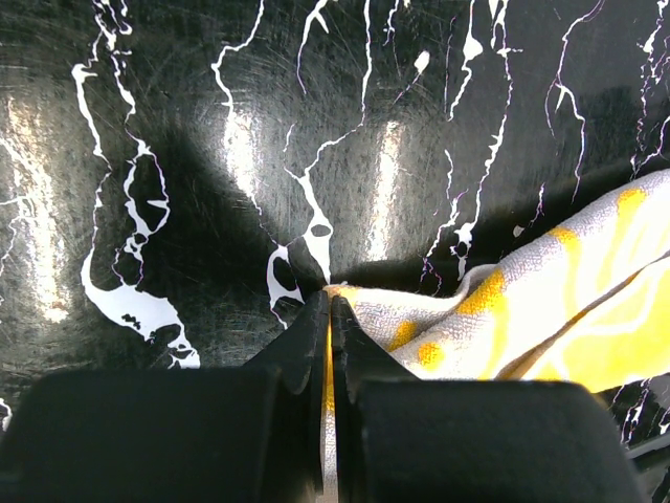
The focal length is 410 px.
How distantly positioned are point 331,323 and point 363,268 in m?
0.04

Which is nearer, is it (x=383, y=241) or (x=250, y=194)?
(x=250, y=194)

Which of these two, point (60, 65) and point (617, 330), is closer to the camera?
point (60, 65)

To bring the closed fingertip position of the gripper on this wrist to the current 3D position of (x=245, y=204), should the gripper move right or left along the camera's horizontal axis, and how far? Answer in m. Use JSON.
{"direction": "left", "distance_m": 0.027}

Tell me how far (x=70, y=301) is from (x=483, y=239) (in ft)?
0.51

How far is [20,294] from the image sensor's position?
111 mm

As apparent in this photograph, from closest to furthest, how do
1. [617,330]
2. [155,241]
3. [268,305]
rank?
1. [155,241]
2. [268,305]
3. [617,330]

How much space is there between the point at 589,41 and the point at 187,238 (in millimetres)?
172

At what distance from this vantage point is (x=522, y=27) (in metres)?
0.15

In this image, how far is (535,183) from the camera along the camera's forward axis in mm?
178

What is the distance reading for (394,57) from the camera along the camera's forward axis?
0.13 meters

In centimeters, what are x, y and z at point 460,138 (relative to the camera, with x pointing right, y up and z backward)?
(4.6, 4.4, -15.3)

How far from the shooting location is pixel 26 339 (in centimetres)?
11.6

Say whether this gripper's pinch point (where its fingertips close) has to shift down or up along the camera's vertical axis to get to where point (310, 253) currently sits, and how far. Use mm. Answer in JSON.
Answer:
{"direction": "up", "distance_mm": 20}

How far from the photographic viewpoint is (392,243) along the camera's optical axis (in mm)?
157

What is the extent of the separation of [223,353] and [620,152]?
0.662 ft

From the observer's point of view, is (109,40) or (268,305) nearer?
(109,40)

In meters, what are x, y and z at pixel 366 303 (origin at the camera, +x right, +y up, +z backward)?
(0.011, -0.018, -0.150)

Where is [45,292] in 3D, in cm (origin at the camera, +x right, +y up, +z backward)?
(-8.2, -1.1, -11.3)

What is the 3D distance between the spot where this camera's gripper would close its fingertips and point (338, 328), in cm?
3.8

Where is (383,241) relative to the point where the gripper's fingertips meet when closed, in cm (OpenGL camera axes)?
(2.0, 2.5, -0.6)

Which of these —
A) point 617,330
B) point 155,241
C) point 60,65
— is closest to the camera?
point 60,65

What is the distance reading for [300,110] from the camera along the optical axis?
0.408ft

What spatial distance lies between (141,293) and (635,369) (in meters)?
0.28

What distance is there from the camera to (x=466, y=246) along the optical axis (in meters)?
0.17

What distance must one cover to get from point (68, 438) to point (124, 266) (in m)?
0.10

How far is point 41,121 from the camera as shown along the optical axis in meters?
0.10
